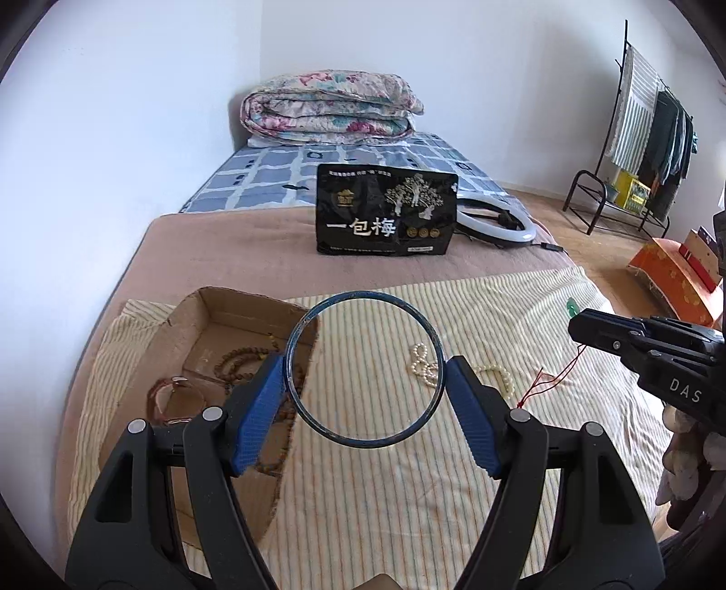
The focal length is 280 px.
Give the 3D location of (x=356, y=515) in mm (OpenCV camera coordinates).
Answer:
(-7, 210, 193)

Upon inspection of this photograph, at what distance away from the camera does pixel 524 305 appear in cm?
40.6

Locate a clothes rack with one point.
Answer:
[645, 136]

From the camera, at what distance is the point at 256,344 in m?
0.315

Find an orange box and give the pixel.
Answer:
(672, 282)

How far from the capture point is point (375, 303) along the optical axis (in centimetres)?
39.1

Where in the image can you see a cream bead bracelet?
(501,376)

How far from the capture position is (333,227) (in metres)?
0.436

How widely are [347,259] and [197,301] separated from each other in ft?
0.818

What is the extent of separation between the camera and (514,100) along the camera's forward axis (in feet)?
4.318

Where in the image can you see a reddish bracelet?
[168, 400]

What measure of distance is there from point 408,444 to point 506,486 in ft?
0.766

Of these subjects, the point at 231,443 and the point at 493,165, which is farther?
the point at 493,165

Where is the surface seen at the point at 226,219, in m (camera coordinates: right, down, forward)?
(-0.291, -0.141, 0.527)

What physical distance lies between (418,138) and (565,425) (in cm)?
141.4

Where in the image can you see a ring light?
[499, 222]

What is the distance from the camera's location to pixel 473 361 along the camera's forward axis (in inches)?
13.00

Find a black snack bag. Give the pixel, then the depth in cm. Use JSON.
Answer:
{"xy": [385, 215], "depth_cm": 44.5}

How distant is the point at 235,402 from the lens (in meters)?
0.077

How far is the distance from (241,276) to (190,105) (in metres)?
0.599

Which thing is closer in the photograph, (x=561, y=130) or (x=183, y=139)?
(x=183, y=139)

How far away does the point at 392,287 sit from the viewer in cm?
41.0

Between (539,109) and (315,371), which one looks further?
(539,109)
